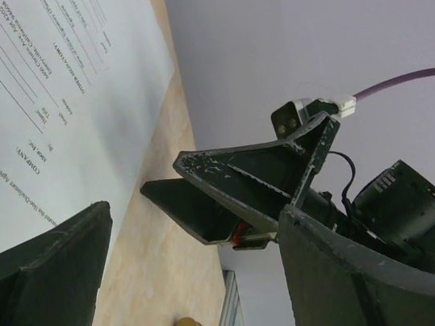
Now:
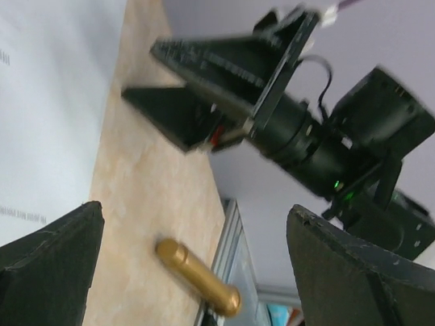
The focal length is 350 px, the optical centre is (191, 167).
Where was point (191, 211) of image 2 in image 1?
[201, 286]
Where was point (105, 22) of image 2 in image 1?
[146, 115]
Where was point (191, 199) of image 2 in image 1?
[201, 274]
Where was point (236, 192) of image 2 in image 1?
[234, 265]
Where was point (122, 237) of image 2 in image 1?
[149, 319]
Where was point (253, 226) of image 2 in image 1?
[249, 297]
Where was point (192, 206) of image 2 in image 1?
[201, 281]
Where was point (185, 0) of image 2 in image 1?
[202, 89]
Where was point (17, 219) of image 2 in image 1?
hidden
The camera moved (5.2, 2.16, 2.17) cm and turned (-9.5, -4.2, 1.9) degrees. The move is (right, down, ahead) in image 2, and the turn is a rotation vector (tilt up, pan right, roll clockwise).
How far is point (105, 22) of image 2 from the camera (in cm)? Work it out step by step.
In image 1: (146, 115)
Lens distortion: small
Without the rotation = (146, 115) rotated by (9.5, 4.2, -1.9) degrees = (168, 55)
Shift in x = 168 - 105 = 63 px
Pixels from centre = 168 - 191 = -23 px
Depth = (focal length * move right - pixels from centre * move ahead) / shift = (350 * 5.2 - (-23) * 2.17) / 63 = (1820 - (-49.91)) / 63 = 1869.91 / 63 = 29.7 cm
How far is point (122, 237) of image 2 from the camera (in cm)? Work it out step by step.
In image 1: (149, 319)
Lens distortion: small
Without the rotation = (149, 319) rotated by (9.5, 4.2, -1.9) degrees = (180, 254)
Shift in x = 180 - 122 = 58 px
Pixels from centre = 180 - 191 = -11 px
Depth = (focal length * move right - pixels from centre * move ahead) / shift = (350 * 5.2 - (-11) * 2.17) / 58 = (1820 - (-23.87)) / 58 = 1843.87 / 58 = 31.8 cm
